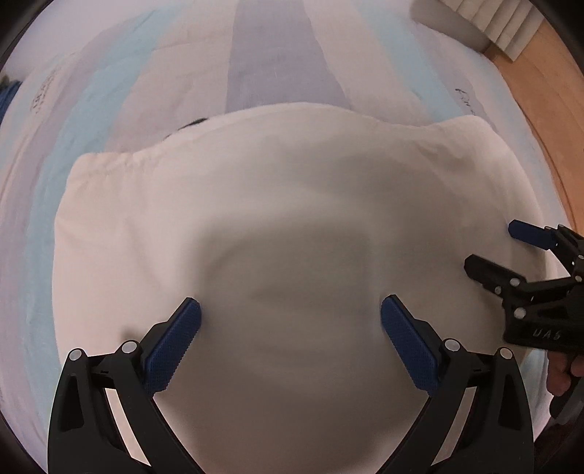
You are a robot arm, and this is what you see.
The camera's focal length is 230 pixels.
Given the bedsheet at (277, 65) and the spot at (253, 172), return the one closer to the camera. Answer in a sentence. Answer: Between the bedsheet at (277, 65) and the spot at (253, 172), the one that comes first in depth is the spot at (253, 172).
